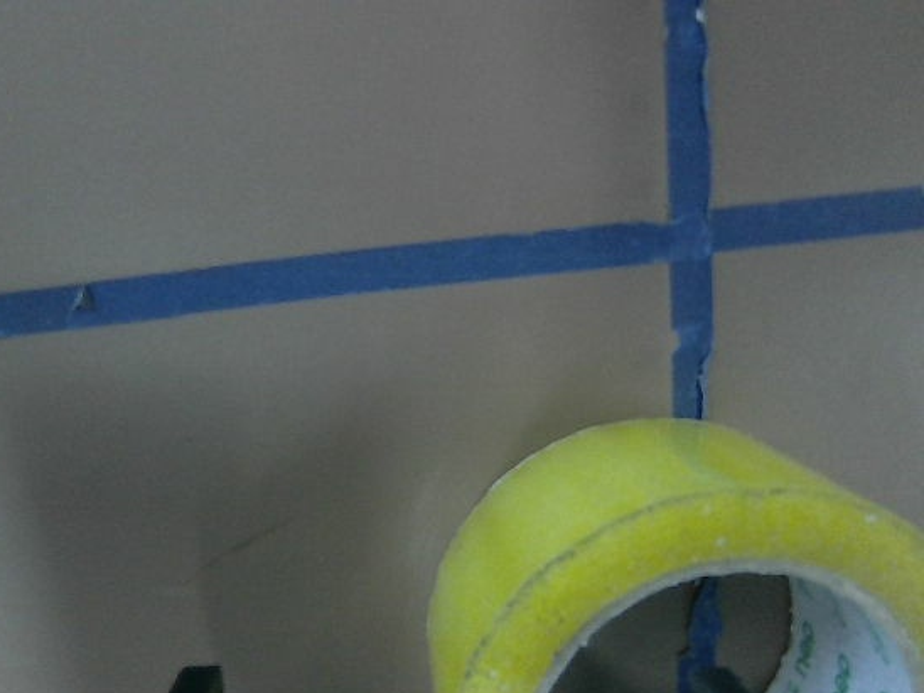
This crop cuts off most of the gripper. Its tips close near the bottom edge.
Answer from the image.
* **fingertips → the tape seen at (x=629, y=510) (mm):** 52
